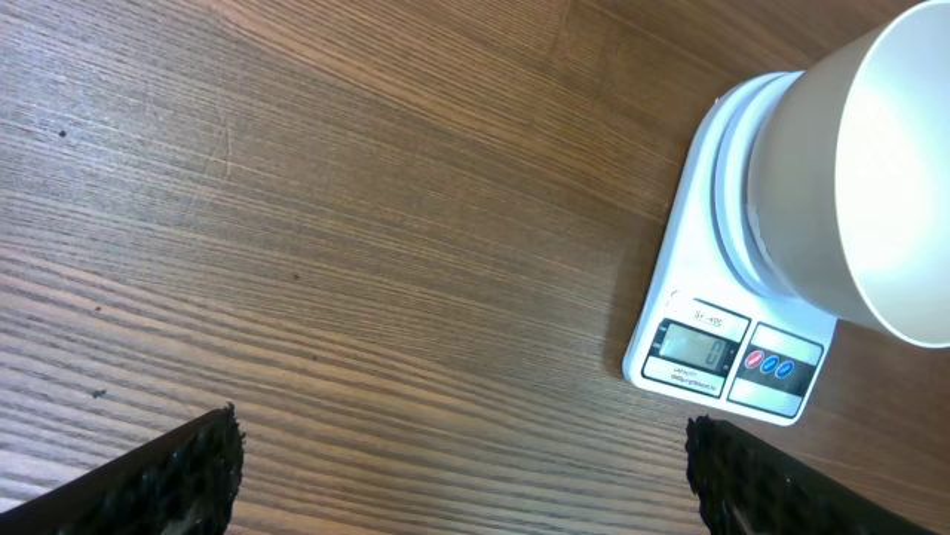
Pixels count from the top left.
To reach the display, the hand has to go right.
